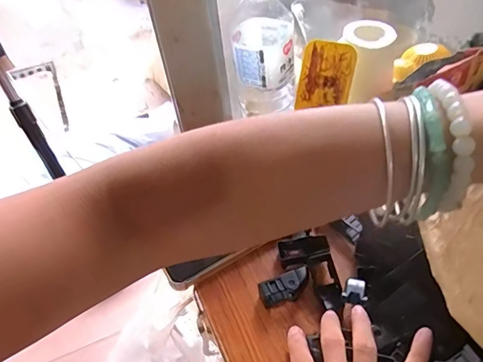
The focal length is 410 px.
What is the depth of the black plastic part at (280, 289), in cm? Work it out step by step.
Edges: (259, 297), (308, 277)
Physical size ≈ 4.9 cm
Size in pixels = √((308 − 259)² + (297 − 277)²) = 53 px
Distance = focal length × physical size / size in pixels = 410 × 4.9 / 53 = 37.9 cm
